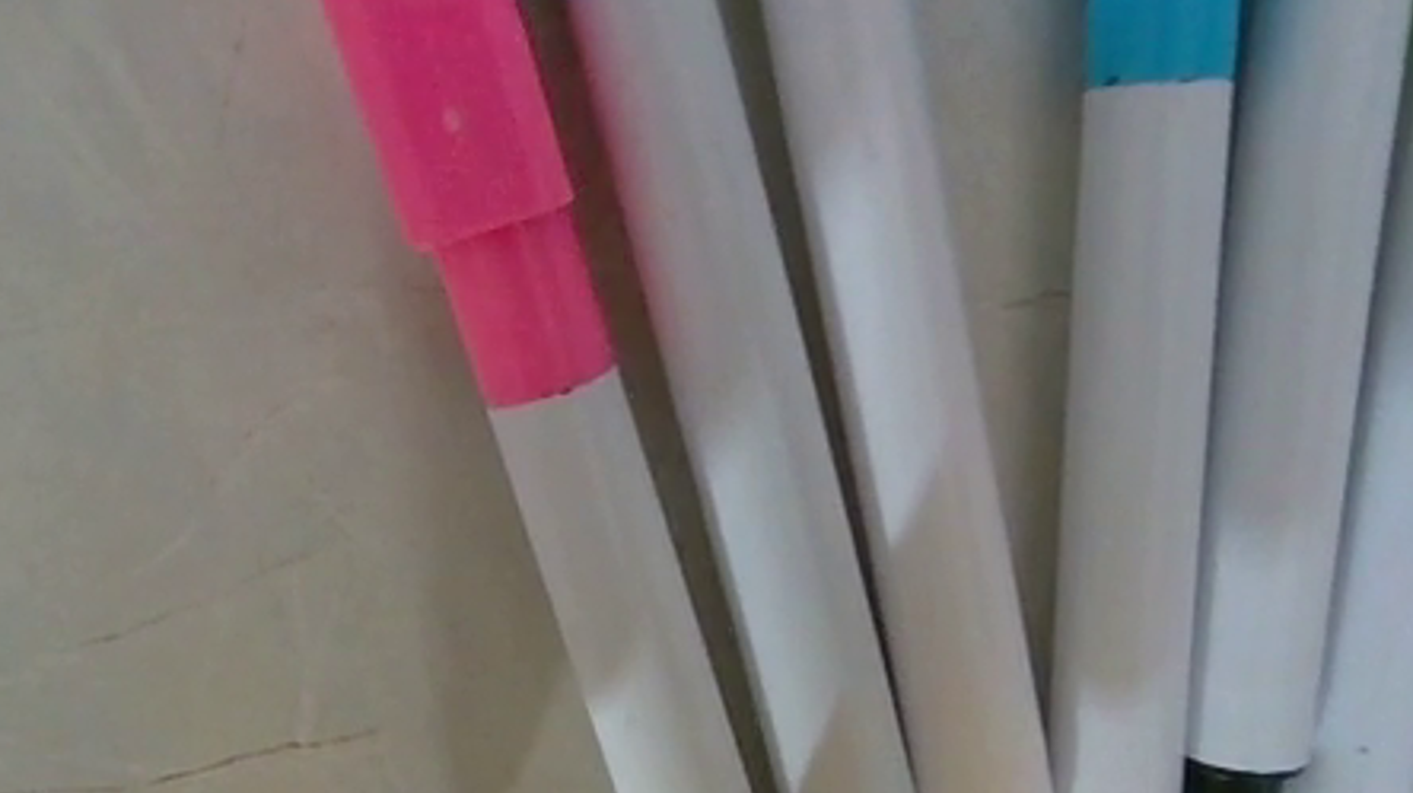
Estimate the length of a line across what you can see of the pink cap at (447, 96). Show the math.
Actual span ≈ 1.1 cm
Opposite edges: (367, 121), (537, 69)
Apparent span = √((537 − 367)² + (121 − 69)²) = 178 px
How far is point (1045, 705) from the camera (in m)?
0.10
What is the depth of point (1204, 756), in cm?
9.3
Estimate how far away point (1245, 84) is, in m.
0.08
